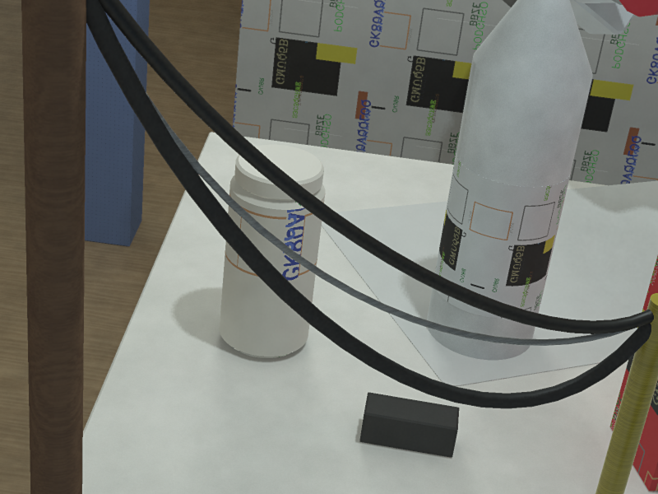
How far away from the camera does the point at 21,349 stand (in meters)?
2.22

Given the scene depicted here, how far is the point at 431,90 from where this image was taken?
153.2 cm

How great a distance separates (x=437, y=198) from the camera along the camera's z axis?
47.44 inches

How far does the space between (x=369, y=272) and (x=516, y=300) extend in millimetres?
166

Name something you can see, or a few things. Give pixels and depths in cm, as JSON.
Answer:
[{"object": "block", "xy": [410, 425], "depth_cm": 84.4}]

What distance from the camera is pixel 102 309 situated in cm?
236.4

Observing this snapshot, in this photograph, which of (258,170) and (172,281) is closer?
(258,170)

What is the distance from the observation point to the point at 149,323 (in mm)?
959

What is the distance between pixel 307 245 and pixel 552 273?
11.81 inches

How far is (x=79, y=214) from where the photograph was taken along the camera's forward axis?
0.51 metres

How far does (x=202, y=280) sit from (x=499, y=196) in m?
0.27

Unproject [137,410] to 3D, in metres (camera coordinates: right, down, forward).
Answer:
(-0.136, 0.116, 0.863)

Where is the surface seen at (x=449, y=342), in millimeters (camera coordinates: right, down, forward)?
(96, 76, 969)

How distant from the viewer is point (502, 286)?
0.93 meters

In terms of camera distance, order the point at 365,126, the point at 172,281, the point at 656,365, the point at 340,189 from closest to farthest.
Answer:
the point at 656,365 < the point at 172,281 < the point at 340,189 < the point at 365,126

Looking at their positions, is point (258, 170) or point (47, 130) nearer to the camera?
point (47, 130)

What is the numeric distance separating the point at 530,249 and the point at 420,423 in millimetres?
168

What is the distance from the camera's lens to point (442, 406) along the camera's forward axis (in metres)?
0.86
